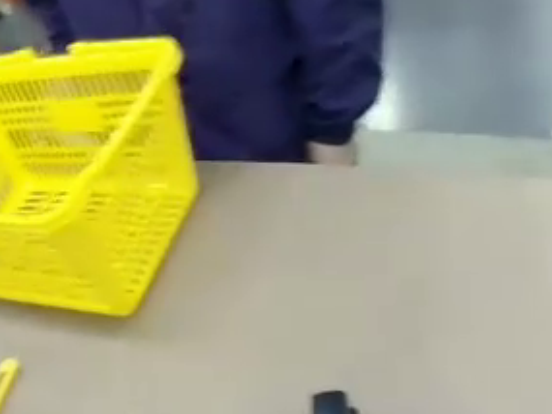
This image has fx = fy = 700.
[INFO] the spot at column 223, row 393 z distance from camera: 616mm
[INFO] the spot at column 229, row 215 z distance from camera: 775mm
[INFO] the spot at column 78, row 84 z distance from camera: 773mm
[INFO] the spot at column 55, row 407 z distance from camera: 654mm
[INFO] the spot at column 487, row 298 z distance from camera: 616mm
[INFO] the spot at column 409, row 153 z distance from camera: 2130mm
